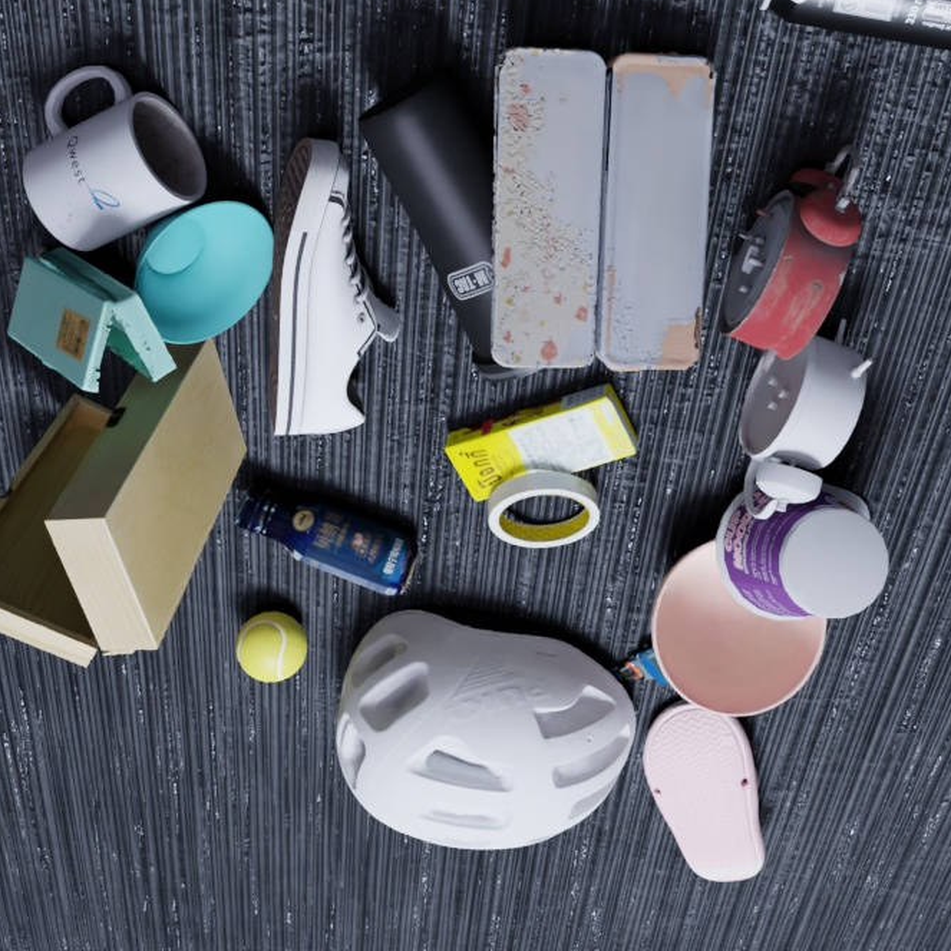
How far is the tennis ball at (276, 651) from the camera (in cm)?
123.3
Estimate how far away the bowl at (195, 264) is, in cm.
99.6
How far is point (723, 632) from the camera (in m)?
1.09
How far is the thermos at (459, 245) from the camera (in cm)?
94.4
